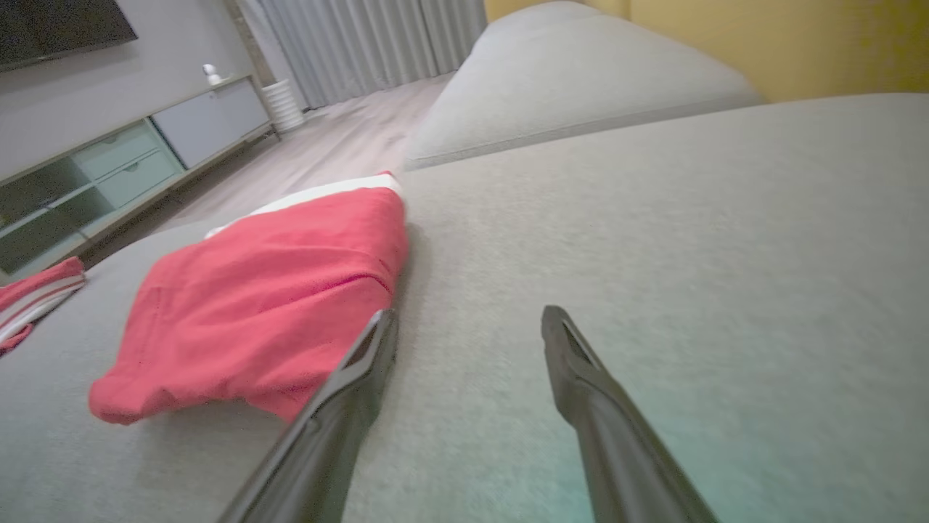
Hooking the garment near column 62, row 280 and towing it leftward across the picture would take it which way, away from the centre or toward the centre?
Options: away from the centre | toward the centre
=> away from the centre
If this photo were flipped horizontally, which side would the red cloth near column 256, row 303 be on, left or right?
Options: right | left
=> right
